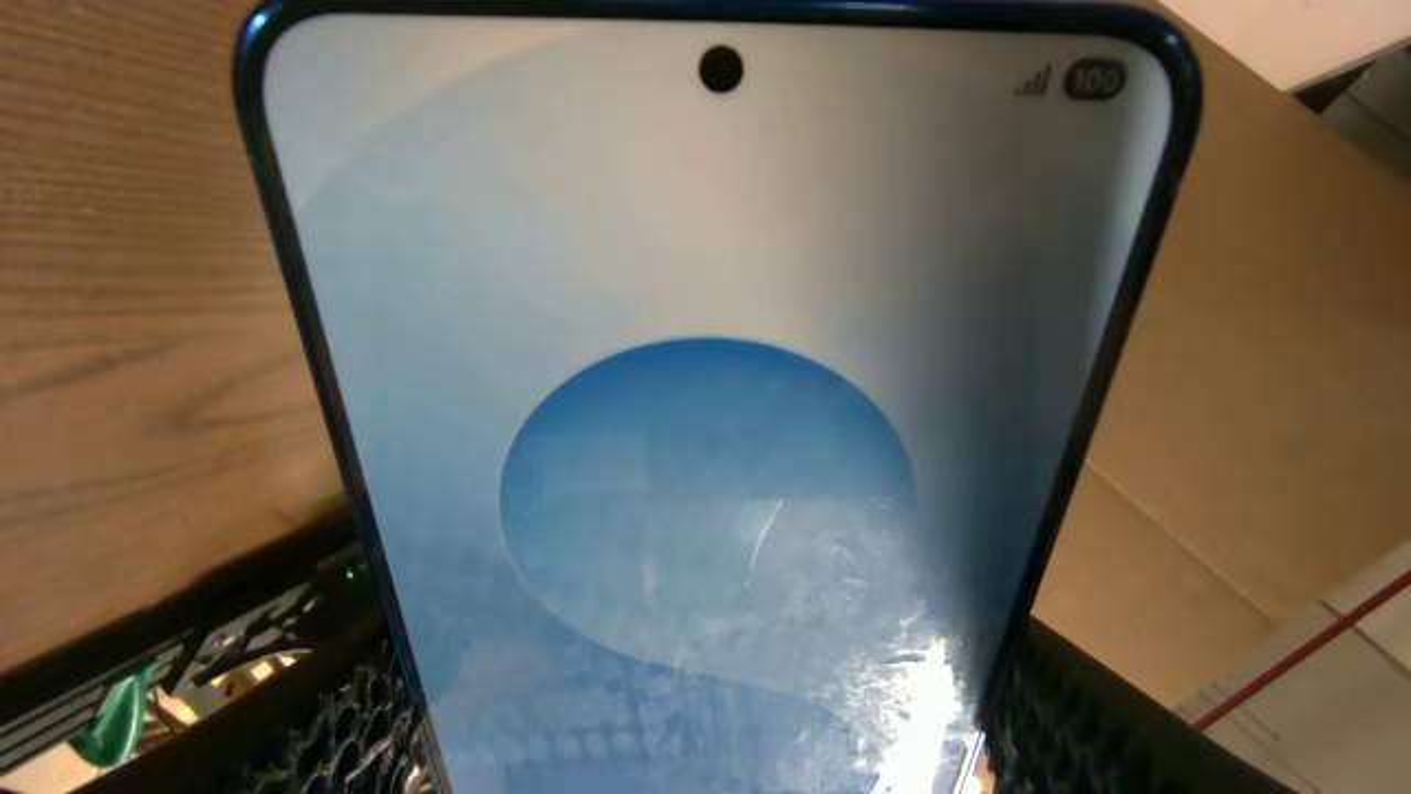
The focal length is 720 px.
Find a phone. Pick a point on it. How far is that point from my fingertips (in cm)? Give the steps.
Where the fingertips would meet: at (705, 652), depth ≈ 9.5 cm
Phone: at (717, 252), depth ≈ 6.3 cm
Ahead = object depth − fingertip depth = 6.3 − 9.5 = -3.2 cm
Right of the fingertips ≈ 0.1 cm
Down from the fingertips ≈ -4.7 cm
Straight-line distance = √(ahead² + right² + down²) = √((-3.2)² + 0.1² + (-4.7)²) = 5.7 cm
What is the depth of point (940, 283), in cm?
6.4
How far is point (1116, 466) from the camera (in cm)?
83.2
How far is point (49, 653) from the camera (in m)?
0.333
